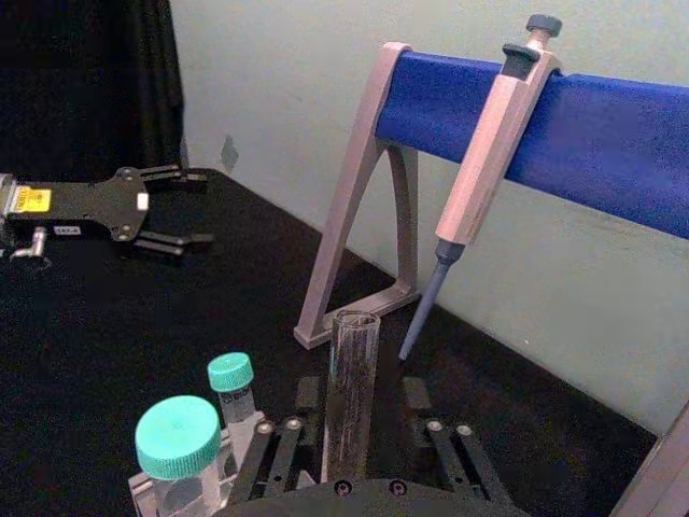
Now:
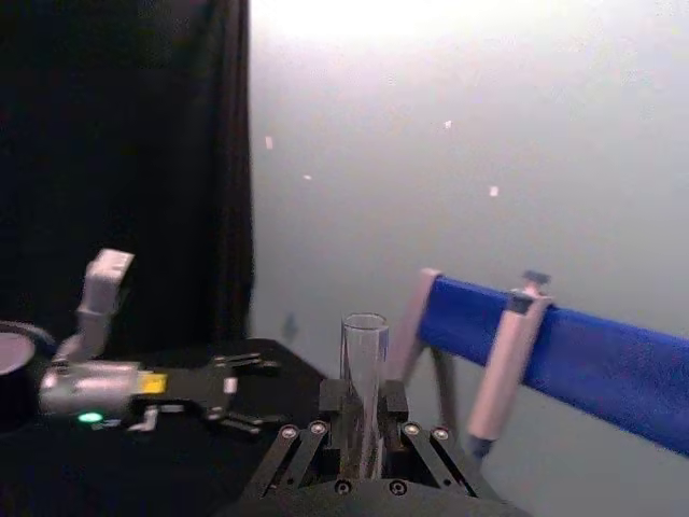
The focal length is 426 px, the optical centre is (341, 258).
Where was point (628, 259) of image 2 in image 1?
[656, 16]
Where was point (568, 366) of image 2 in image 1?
[569, 150]
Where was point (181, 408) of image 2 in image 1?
[76, 230]
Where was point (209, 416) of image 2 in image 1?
[116, 237]
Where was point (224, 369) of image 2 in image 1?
[133, 184]
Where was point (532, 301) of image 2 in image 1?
[535, 58]
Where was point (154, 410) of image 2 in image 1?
[42, 233]
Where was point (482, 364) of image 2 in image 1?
[457, 160]
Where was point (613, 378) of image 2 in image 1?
[628, 159]
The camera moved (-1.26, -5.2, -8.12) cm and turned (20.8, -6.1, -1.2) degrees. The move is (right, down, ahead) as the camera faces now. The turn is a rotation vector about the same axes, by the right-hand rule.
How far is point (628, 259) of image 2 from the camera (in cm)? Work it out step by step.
Match in image 1: (656, 16)
Lens distortion: small
Corrected for the turn = (656, 16) rotated by (-20.8, 6.1, 1.2) degrees = (689, 187)
Shift in y = 187 - 259 = -72 px
Pixels from centre = 187 - 258 = -71 px
Depth = (focal length · move down - pixels from centre · move ahead) / shift = (426 · (-5.2) - (-71) · (-8.12)) / (-72) = (-2215.2 - 576.52) / (-72) = -2791.72 / (-72) = 38.8 cm
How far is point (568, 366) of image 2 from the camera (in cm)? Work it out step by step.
Match in image 1: (569, 150)
Lens distortion: small
Corrected for the turn = (569, 150) rotated by (-20.8, 6.1, 1.2) degrees = (626, 311)
Shift in x = 626 - 568 = 58 px
Pixels from centre = 626 - 341 = 285 px
Depth = (focal length · move right - pixels from centre · move ahead) / shift = (426 · (-1.26) - 285 · (-8.12)) / 58 = (-536.76 - (-2314.2)) / 58 = 1777.44 / 58 = 30.6 cm
